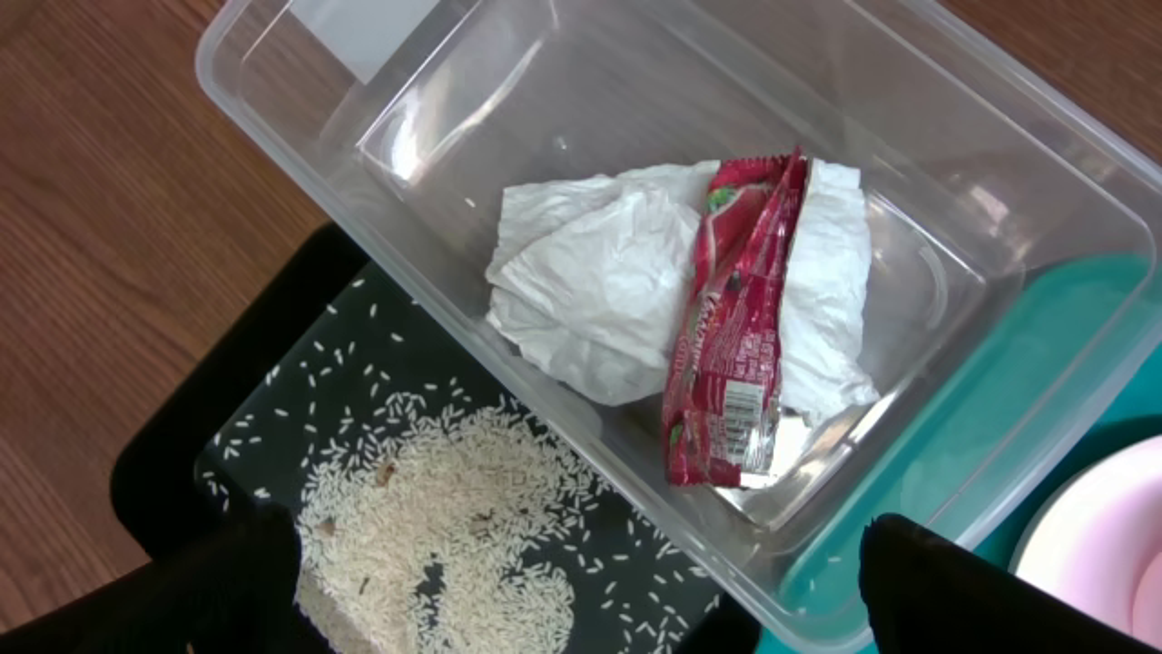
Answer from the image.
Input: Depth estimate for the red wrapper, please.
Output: 23.9 cm.
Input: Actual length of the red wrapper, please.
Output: 12.7 cm.
